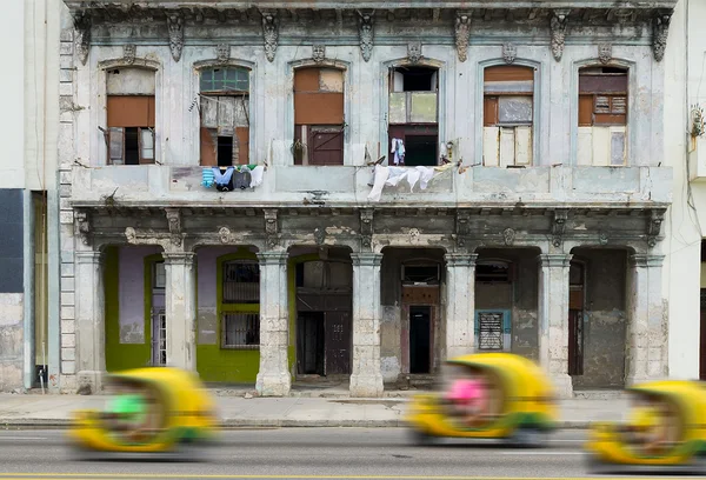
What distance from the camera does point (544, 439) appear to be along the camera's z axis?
12266 mm

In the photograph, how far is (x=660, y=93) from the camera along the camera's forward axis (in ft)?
68.8

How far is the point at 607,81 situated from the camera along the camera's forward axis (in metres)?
21.2

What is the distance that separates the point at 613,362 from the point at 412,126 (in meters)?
8.90

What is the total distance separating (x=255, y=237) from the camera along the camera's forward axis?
2125cm

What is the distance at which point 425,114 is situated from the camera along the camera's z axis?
70.0 ft

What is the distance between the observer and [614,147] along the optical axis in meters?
21.2

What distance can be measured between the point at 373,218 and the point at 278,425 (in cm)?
612

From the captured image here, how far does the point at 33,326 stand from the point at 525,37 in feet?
49.8

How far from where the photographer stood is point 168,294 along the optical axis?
21.3 metres

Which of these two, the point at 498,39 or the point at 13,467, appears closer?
the point at 13,467

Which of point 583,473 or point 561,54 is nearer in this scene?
point 583,473

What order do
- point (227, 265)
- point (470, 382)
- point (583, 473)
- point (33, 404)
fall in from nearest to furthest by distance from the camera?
point (470, 382) → point (583, 473) → point (33, 404) → point (227, 265)

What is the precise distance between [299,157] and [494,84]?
5482 mm

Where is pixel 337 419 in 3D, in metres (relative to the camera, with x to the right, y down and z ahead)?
(-0.35, 3.92, 17.66)

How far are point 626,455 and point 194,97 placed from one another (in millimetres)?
16054

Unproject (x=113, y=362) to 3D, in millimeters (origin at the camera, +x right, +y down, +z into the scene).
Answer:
(-6933, 3560, 23375)

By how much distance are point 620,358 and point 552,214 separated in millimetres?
5257

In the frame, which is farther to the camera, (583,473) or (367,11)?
(367,11)

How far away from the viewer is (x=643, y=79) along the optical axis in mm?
20969

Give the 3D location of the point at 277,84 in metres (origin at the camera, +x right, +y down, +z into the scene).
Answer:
(-1.99, -4.09, 21.20)

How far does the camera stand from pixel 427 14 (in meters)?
20.9

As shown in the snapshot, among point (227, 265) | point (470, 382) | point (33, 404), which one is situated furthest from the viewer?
point (227, 265)
